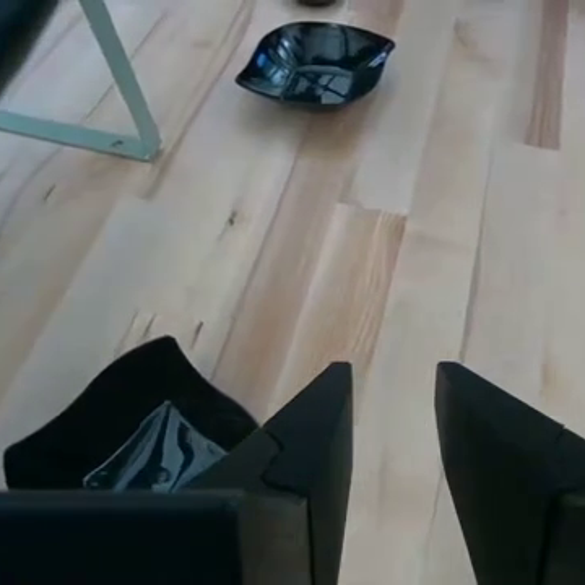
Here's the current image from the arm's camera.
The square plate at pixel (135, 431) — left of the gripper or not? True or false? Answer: True
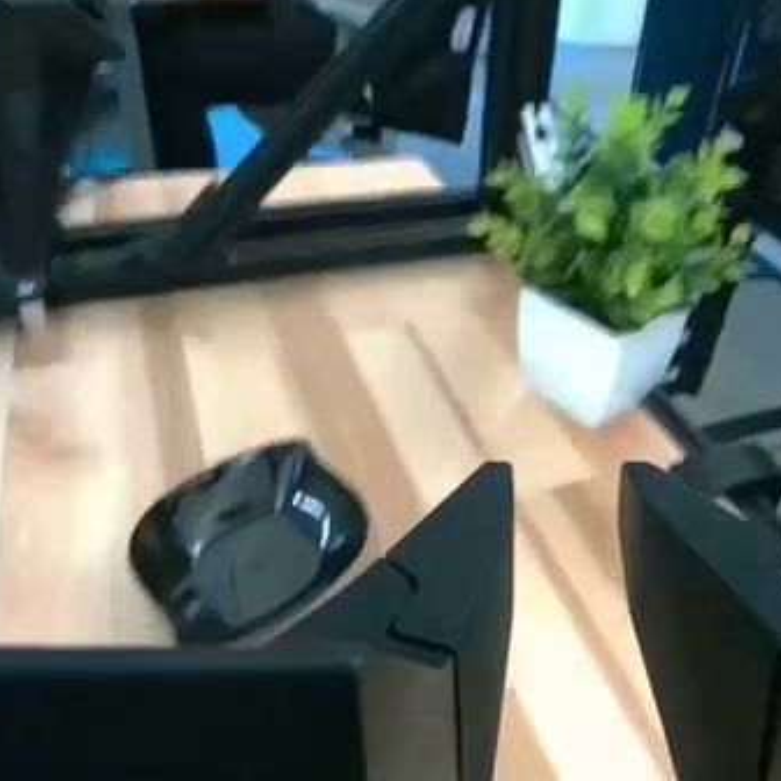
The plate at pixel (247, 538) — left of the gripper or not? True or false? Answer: True
